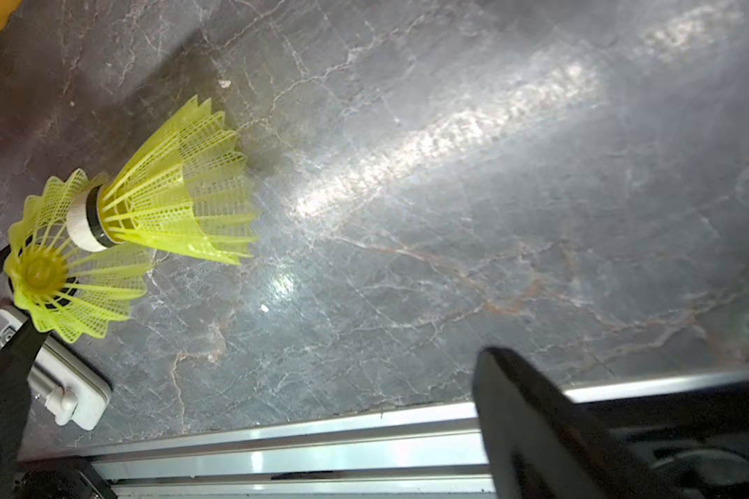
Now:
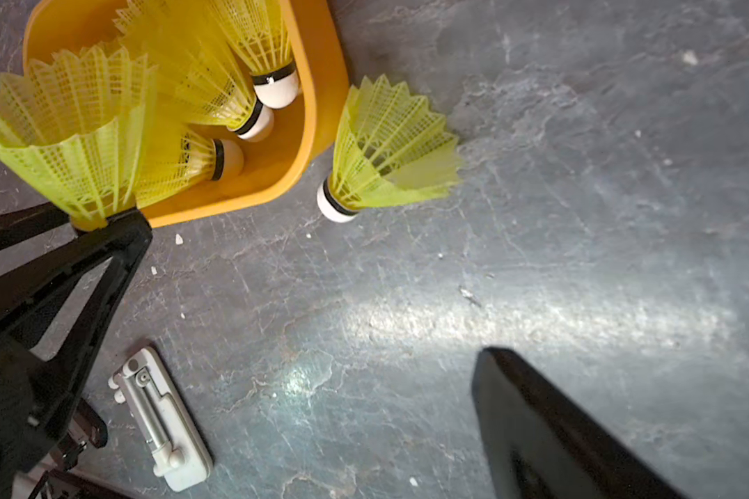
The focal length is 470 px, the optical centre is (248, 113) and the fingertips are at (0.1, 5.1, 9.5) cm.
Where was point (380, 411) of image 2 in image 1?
[211, 255]
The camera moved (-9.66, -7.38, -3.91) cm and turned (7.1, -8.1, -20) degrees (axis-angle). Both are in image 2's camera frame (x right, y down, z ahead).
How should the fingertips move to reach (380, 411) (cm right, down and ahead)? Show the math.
In image 1: (211, 255)
Lens distortion: small
Without the rotation = (211, 255) rotated by (-7.1, 8.1, 20) degrees = (218, 308)
Disparity in x = 218 − 380 = -162 px
Pixels from centre = 218 − 248 = -30 px
Depth = (focal length × move right − pixels from centre × move ahead) ÷ disparity = (470 × (-9.66) − (-30) × (-3.91)) ÷ (-162) = (-4540.2 − 117.3) ÷ (-162) = -4657.5 ÷ (-162) = 28.8 cm
Right of the camera ≈ 8.1 cm
Down from the camera ≈ 17.1 cm
From the fingertips = (right, down, depth) − fingertips = (8.1, 17.1, 28.8) − (0.1, 5.1, 9.5) = (8.0, 12.0, 19.3) cm
If I closed now, would that point be between the fingertips? no
